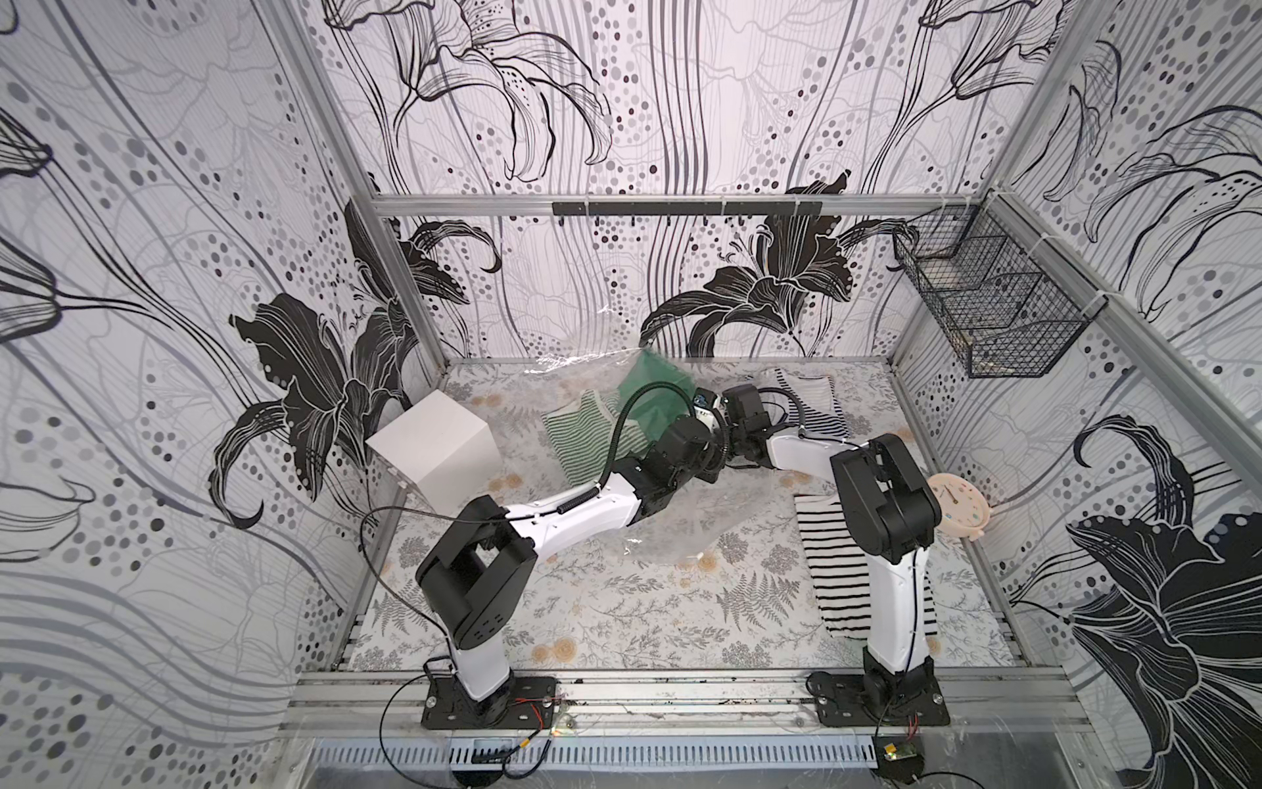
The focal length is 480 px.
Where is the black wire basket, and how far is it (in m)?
(1004, 288), 0.910 m
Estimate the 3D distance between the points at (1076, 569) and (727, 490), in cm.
57.0
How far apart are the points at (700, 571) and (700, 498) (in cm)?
15.2
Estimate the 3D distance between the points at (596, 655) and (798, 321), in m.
0.872
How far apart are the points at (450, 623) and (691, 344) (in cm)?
91.7
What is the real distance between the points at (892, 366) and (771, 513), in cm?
58.1
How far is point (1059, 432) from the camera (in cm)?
79.3
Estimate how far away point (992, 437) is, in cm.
94.7
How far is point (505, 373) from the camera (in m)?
1.216
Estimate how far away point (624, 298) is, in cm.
113.7
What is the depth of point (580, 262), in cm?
106.2
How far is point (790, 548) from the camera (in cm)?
91.7
